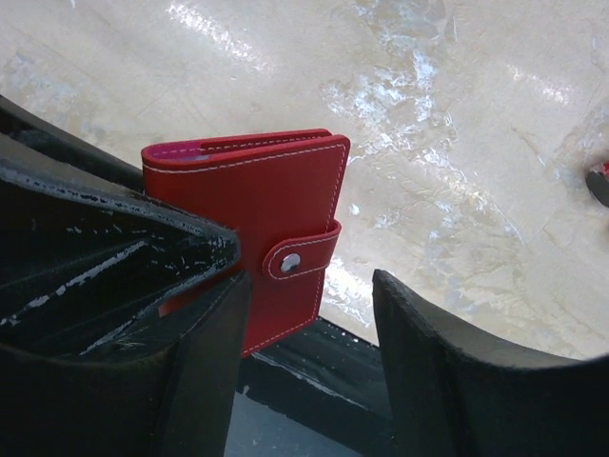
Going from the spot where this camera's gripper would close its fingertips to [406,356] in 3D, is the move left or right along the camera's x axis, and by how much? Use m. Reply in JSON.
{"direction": "right", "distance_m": 0.026}

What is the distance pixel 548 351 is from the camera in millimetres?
368

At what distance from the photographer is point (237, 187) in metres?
0.123

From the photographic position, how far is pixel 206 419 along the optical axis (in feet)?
0.310

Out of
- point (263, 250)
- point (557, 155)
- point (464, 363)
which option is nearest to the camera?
point (464, 363)

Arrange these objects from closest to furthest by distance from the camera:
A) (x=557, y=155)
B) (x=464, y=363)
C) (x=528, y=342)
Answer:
(x=464, y=363), (x=557, y=155), (x=528, y=342)

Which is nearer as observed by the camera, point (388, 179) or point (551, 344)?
point (388, 179)

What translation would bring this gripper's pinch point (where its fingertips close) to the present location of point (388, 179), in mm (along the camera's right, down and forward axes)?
(70, -67, 184)

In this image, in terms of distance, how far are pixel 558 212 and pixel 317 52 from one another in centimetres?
25.6

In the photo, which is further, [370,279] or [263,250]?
[370,279]

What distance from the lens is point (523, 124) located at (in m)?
0.319

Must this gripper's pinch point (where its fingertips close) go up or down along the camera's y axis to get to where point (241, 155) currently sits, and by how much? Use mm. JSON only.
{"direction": "up", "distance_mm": 43}

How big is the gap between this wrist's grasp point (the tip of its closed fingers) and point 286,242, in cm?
1.7

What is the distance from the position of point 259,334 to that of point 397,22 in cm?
27.2

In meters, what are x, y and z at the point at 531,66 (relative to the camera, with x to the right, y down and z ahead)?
(0.183, -0.140, 0.308)

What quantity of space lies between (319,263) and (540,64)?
0.914ft

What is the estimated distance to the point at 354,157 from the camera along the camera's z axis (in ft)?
1.083

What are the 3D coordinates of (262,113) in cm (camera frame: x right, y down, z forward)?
(-4.3, -10.4, 32.4)

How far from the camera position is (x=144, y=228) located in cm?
10.6

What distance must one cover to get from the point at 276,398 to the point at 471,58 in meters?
0.364

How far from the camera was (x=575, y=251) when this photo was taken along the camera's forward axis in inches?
13.51

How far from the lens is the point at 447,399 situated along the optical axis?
68 mm

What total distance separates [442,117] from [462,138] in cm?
2.5

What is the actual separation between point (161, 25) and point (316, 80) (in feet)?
0.450

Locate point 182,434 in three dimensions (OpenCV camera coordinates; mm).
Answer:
(-27, 42, 77)

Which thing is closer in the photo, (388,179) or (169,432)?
(169,432)

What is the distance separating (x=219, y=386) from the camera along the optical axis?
0.347 ft
